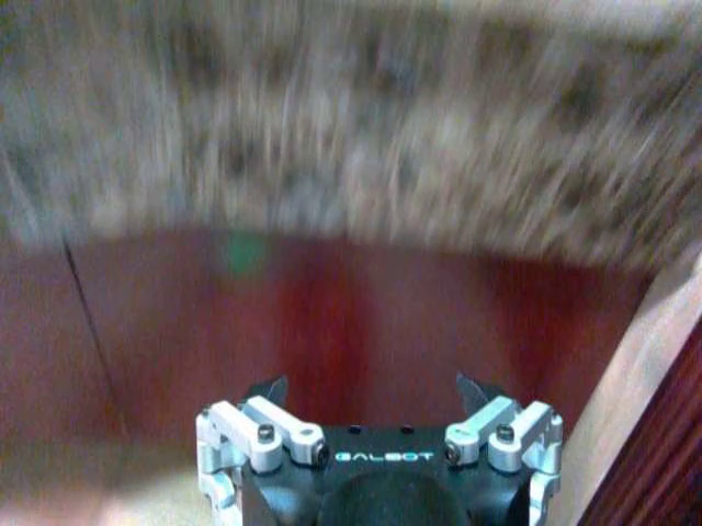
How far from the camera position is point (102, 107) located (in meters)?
0.32

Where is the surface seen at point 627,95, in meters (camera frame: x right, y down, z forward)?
(0.243, -0.115, 0.310)

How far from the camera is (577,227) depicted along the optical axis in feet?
1.25

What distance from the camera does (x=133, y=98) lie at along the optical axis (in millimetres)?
320

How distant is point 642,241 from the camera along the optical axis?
0.39m

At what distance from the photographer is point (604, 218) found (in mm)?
377

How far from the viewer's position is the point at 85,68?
30.5cm

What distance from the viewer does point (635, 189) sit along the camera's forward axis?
360 millimetres

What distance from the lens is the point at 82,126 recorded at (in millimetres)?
329

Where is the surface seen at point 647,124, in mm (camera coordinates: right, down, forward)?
(272, -100, 325)

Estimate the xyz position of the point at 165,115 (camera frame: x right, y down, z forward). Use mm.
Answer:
(-174, -107, 329)

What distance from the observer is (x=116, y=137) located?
33.7 cm
